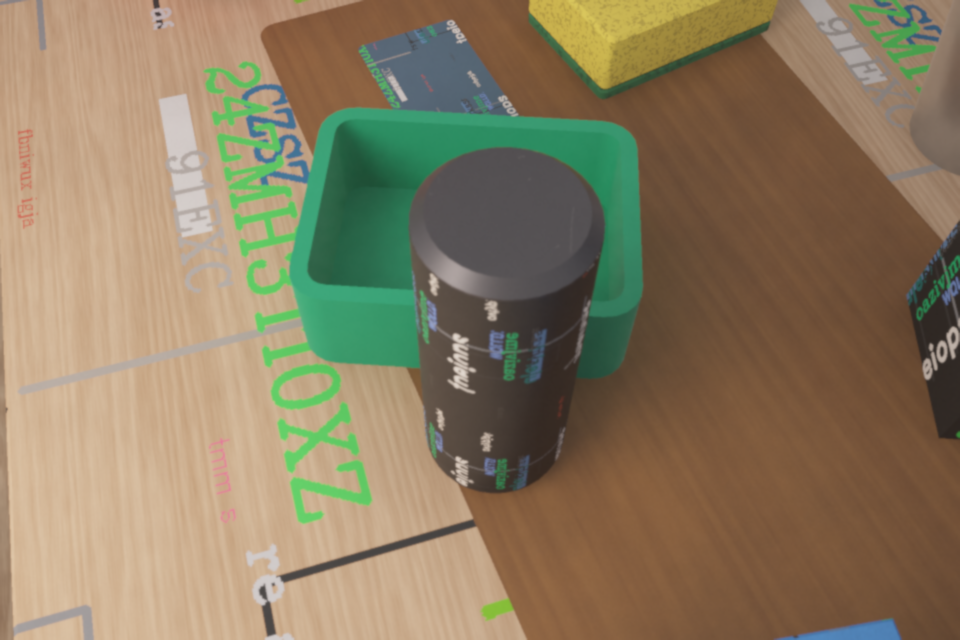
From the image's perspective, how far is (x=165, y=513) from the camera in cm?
33.8

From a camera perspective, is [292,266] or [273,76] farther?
[273,76]

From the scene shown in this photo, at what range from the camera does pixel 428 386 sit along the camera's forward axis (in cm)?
29.9

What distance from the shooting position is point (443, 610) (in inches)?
12.62

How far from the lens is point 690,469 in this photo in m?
0.350

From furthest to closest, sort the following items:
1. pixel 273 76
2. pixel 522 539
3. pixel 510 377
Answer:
pixel 273 76 > pixel 522 539 > pixel 510 377

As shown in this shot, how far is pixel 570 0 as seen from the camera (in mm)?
443

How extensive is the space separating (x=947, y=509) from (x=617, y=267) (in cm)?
15.2

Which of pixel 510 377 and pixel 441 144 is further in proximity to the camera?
pixel 441 144

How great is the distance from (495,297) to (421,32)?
0.952 feet

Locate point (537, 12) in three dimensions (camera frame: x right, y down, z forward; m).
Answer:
(0.030, -0.158, 0.475)

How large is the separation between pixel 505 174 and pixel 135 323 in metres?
0.204

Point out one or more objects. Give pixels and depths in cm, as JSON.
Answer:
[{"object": "card", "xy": [434, 73], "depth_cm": 46.6}]

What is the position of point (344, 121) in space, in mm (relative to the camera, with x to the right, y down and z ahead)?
(-57, -83, 385)

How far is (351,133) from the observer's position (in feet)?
1.288

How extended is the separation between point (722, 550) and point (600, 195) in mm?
165

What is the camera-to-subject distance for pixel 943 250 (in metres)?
0.364

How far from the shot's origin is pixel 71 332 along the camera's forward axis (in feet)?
1.249
